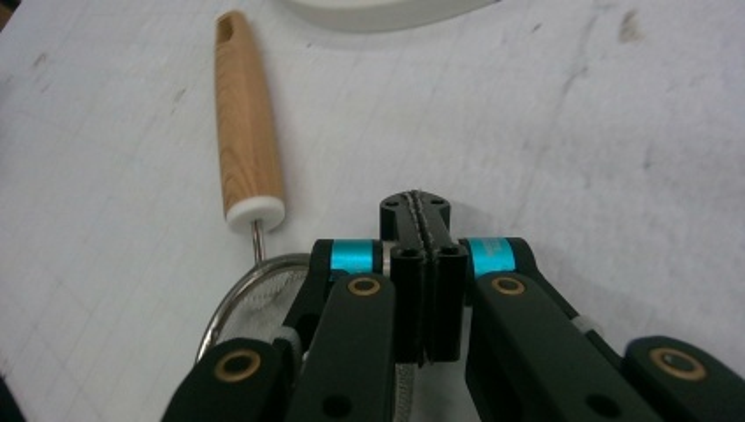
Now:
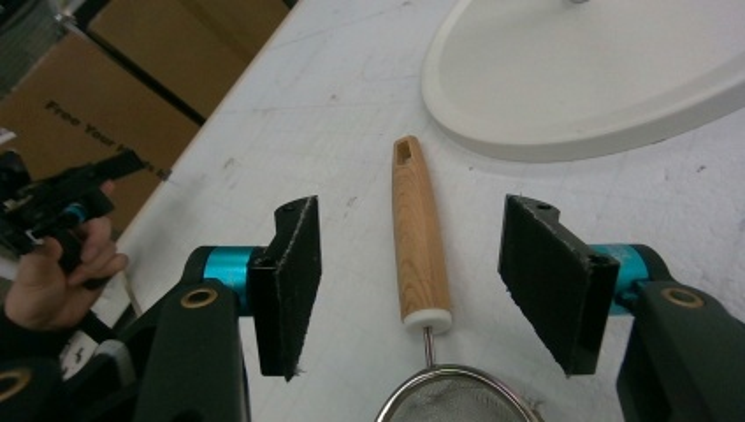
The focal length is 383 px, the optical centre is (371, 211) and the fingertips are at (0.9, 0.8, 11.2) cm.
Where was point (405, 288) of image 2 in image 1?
[226, 180]
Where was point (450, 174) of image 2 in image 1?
[287, 54]
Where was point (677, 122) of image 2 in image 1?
out of view
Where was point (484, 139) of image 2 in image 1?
[324, 6]
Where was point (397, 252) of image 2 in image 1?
[219, 142]
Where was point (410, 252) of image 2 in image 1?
[230, 138]
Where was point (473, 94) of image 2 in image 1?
out of view
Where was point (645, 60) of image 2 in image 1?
out of view
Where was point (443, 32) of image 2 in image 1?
out of view
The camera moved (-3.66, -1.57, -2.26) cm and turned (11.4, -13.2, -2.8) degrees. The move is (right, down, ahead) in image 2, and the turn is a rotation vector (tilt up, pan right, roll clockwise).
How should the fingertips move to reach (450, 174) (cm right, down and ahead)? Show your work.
In image 1: (287, 54)
Lens distortion: small
Corrected for the turn = (287, 54) rotated by (-11.4, 13.2, 2.8) degrees = (384, 138)
Parallax in x = 384 - 450 = -66 px
Pixels from centre = 384 - 371 = 13 px
Depth = (focal length · move right - pixels from centre · move ahead) / parallax = (383 · (-3.66) - 13 · (-2.26)) / (-66) = (-1401.78 - (-29.38)) / (-66) = -1372.4 / (-66) = 20.8 cm
Right of the camera = (x - centre x) · depth / focal length = (450 - 371) · 20.8 / 383 = 4.3 cm
Down from the camera = (y - centre y) · depth / focal length = (174 - 211) · 20.8 / 383 = -2.0 cm
Offset = (right, down, depth) - fingertips = (4.3, -2.0, 20.8) - (0.9, 0.8, 11.2) = (3.4, -2.8, 9.6) cm
Between the fingers? no
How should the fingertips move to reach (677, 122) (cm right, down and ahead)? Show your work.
In image 1: out of view, so can't triangulate
Depth by eye ≈ 14.0 cm
Right of the camera = (x - centre x) · depth / focal length = (677 - 371) · 14.0 / 383 = 11.2 cm
Down from the camera = (y - centre y) · depth / focal length = (122 - 211) · 14.0 / 383 = -3.3 cm
Offset = (right, down, depth) - fingertips = (11.2, -3.3, 14.0) - (0.9, 0.8, 11.2) = (10.3, -4.1, 2.8) cm
Between the fingers? no
